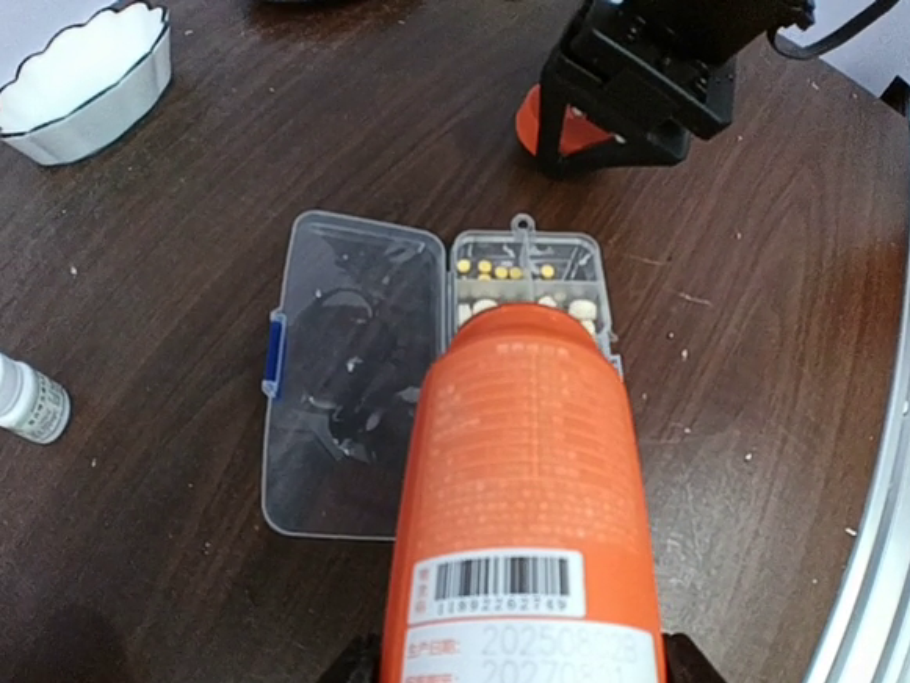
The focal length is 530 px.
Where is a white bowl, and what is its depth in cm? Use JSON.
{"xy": [110, 93], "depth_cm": 20.7}
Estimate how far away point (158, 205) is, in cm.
23.0
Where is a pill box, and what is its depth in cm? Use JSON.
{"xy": [378, 296], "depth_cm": 22.4}
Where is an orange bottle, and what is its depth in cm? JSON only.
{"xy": [523, 635], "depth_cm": 6.8}
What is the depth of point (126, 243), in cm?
22.0
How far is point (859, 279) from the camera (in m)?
0.268
